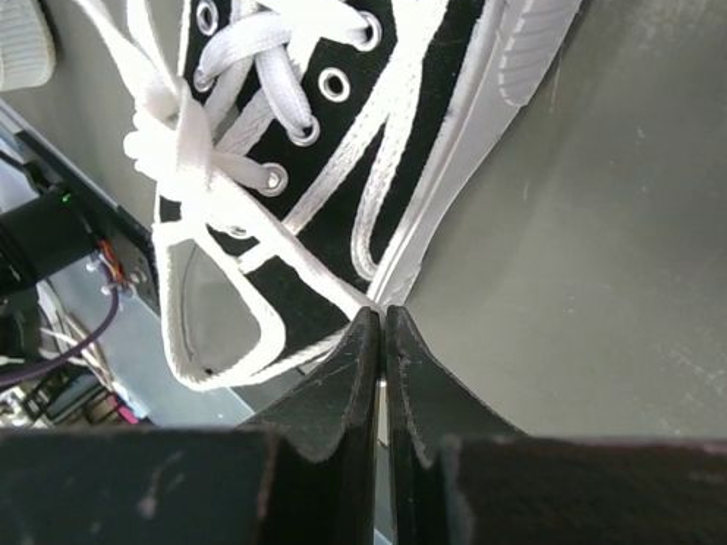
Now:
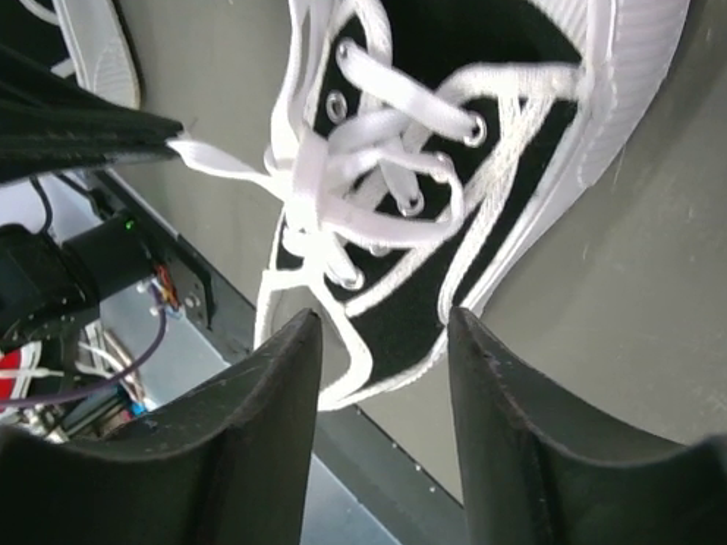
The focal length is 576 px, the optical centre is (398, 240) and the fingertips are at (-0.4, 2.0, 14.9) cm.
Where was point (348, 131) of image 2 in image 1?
[221, 44]
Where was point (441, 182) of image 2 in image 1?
[336, 102]
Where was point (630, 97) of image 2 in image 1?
out of view
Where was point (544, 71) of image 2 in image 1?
out of view
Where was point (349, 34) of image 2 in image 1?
out of view
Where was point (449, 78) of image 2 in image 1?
out of view
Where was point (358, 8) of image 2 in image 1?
out of view
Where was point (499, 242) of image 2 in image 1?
[414, 175]
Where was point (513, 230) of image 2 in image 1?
[430, 160]
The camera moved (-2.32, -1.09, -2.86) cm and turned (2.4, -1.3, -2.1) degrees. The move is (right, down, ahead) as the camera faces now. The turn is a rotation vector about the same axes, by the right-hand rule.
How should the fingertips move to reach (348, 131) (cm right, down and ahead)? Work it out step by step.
Match in image 1: (221, 44)
Lens distortion: small
Corrected for the turn = (221, 44) rotated by (-2.4, 1.3, 2.1) degrees = (244, 66)
Parallax in x = 244 − 348 = -104 px
Pixels from centre = 244 − 398 = -154 px
Depth = (focal length × move right − pixels from centre × move ahead) ÷ parallax = (576 × (-2.32) − (-154) × (-2.86)) ÷ (-104) = (-1336.32 − 440.44) ÷ (-104) = -1776.76 ÷ (-104) = 17.1 cm
Right of the camera = (x − centre x) × depth ÷ focal length = (348 − 398) × 17.1 ÷ 576 = -1.5 cm
Down from the camera = (y − centre y) × depth ÷ focal length = (131 − 240) × 17.1 ÷ 576 = -3.2 cm
From the fingertips = (right, down, depth) − fingertips = (-1.5, -3.2, 17.1) − (-0.4, 2.0, 14.9) = (-1.1, -5.2, 2.2) cm
Between the fingers? no
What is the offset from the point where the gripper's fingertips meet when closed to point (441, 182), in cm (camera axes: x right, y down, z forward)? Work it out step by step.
Match in image 1: (336, 102)
Lens distortion: small
Corrected for the turn = (336, 102) rotated by (-2.4, 1.3, 2.1) degrees = (354, 126)
Parallax in x = 354 − 441 = -87 px
Pixels from centre = 354 − 398 = -44 px
Depth = (focal length × move right − pixels from centre × move ahead) ÷ parallax = (576 × (-2.32) − (-44) × (-2.86)) ÷ (-87) = (-1336.32 − 125.84) ÷ (-87) = -1462.16 ÷ (-87) = 16.8 cm
Right of the camera = (x − centre x) × depth ÷ focal length = (441 − 398) × 16.8 ÷ 576 = 1.3 cm
Down from the camera = (y − centre y) × depth ÷ focal length = (182 − 240) × 16.8 ÷ 576 = -1.7 cm
From the fingertips = (right, down, depth) − fingertips = (1.3, -1.7, 16.8) − (-0.4, 2.0, 14.9) = (1.7, -3.7, 1.9) cm
Between the fingers? no
